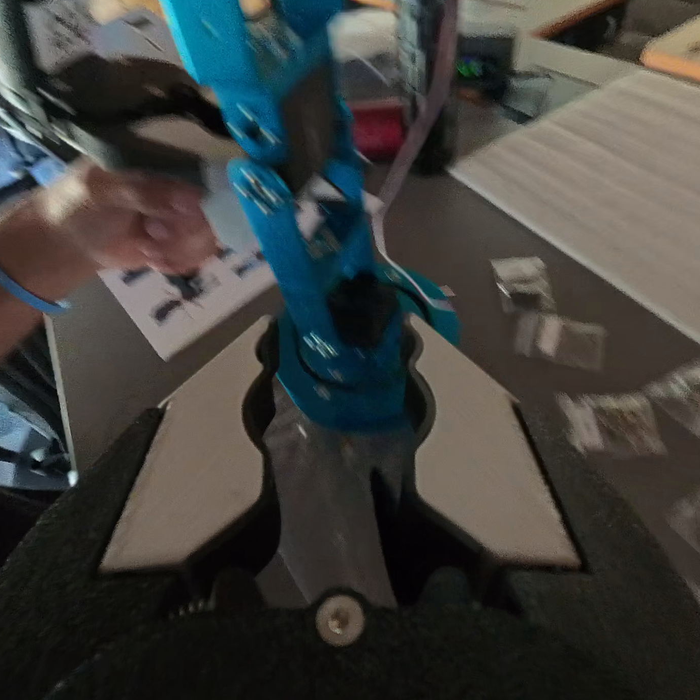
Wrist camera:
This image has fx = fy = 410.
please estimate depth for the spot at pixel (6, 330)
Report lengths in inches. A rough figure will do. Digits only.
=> 11
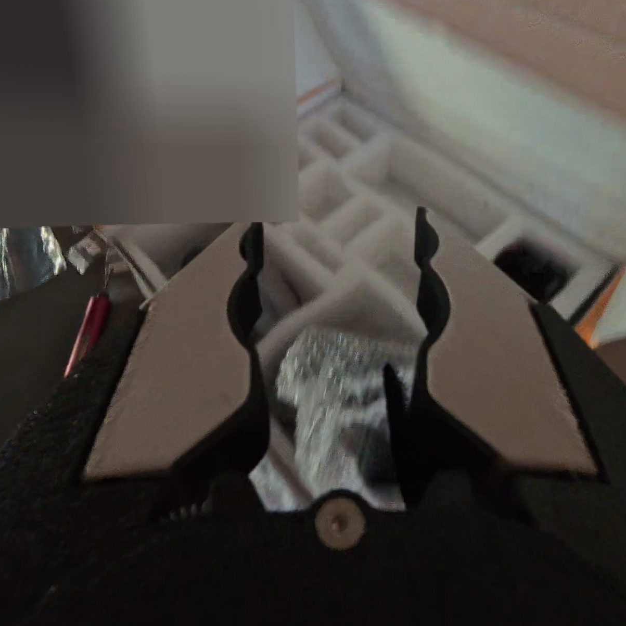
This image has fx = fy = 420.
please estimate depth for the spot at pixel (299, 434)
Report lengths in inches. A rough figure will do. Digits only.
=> 9
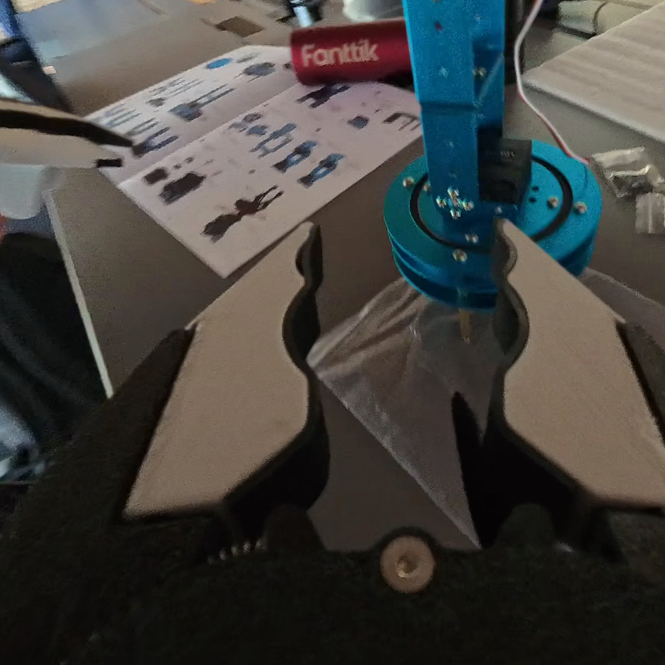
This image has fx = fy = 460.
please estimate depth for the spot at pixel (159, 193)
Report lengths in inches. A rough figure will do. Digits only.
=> 18
